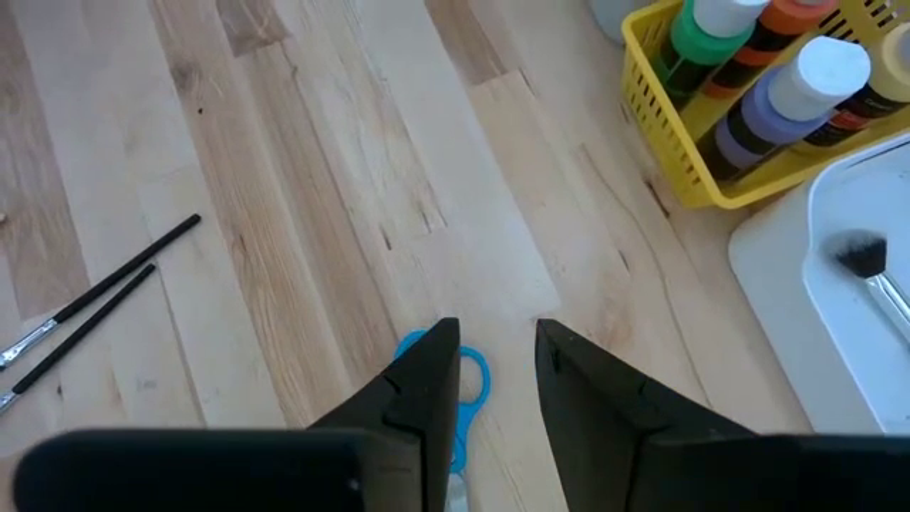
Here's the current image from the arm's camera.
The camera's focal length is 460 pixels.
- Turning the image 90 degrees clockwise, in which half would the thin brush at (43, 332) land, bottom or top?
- top
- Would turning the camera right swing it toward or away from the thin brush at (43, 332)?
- away from
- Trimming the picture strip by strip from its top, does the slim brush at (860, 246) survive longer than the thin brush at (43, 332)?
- no
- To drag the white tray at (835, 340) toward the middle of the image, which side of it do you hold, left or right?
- left
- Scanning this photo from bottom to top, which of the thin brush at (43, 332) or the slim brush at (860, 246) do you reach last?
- the slim brush
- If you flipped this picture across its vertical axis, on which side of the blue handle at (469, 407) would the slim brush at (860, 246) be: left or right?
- left
